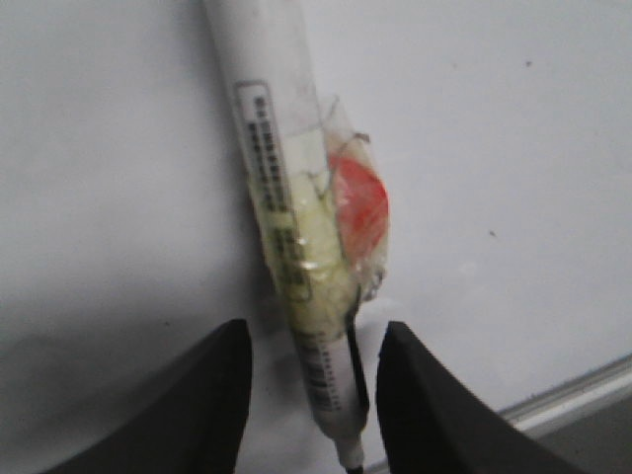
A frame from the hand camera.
What depth does the camera see the spot at [76, 267] at in cm? approx. 10.8 cm
Would the spot at [464, 283] be farther from the viewpoint than the pen @ [272, 118]? yes
Checking: how far is the pen @ [272, 118] from the spot at [339, 310] in cm? approx. 4.1 cm
